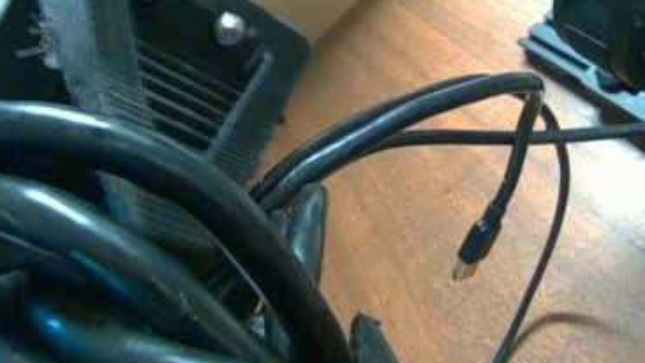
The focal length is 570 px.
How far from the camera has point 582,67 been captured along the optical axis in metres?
0.471

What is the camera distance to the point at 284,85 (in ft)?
0.449

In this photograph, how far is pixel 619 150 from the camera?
1.416 ft

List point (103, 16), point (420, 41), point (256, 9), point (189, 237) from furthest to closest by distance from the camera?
point (420, 41) → point (256, 9) → point (103, 16) → point (189, 237)

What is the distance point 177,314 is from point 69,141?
23mm

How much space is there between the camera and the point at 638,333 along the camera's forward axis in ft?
1.178

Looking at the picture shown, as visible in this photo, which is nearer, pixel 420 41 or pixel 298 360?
pixel 298 360

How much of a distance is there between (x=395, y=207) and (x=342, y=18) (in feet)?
1.301

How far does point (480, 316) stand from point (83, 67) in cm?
39.3

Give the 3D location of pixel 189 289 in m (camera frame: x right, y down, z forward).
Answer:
(-0.015, 0.012, 0.063)

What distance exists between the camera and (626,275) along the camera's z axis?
1.252ft

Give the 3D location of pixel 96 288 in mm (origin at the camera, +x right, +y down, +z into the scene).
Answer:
(-25, 12, 64)

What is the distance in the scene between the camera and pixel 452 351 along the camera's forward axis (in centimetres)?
44.1

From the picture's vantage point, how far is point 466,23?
2.101ft

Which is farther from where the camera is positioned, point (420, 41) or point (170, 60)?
point (420, 41)

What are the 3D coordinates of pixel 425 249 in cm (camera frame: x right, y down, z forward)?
(9.1, 5.9, 50.9)

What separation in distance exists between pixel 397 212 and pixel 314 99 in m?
0.275

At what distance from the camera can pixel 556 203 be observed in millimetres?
445

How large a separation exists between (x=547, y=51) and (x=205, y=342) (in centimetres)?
51.3

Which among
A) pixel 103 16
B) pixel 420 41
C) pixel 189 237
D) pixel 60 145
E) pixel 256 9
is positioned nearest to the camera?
pixel 60 145

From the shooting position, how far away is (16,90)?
0.149 m

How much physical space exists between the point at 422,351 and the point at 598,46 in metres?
0.265

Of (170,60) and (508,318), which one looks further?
(508,318)
